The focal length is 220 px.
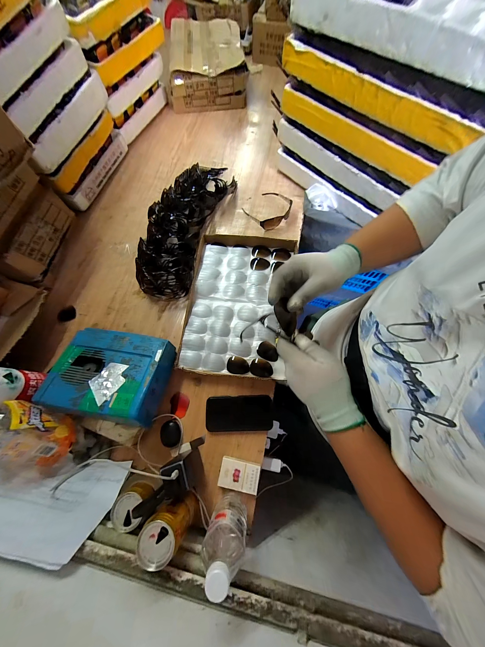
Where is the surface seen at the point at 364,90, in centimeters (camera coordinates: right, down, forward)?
(28.5, -54.5, 50.7)

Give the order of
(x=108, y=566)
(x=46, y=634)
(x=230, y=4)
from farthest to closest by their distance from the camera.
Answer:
(x=230, y=4) > (x=108, y=566) > (x=46, y=634)

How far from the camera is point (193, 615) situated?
31.5 cm

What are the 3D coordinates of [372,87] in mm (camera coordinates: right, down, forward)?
(295, -537, 493)

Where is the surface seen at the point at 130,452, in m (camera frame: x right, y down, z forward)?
(-0.280, 0.323, 0.543)

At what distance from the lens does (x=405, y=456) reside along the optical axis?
0.23 m

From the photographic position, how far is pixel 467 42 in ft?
1.22

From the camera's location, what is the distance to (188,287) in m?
0.64

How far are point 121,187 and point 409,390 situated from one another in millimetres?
1033

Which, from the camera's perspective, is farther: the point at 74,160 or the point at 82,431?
the point at 74,160

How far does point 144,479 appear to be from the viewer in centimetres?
49.8

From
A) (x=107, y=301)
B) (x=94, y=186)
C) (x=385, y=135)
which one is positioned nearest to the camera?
(x=385, y=135)

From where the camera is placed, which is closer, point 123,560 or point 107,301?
point 123,560

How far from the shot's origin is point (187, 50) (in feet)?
2.89

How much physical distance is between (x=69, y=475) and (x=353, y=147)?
1071mm

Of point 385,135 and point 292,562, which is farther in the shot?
point 385,135

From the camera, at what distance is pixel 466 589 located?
19.7 centimetres

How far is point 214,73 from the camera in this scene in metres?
0.89

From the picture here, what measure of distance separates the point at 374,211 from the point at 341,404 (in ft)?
2.16

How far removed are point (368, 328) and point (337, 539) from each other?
0.65m

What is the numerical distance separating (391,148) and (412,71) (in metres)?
0.13

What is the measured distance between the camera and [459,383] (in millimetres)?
202

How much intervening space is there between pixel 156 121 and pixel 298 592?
1.48m
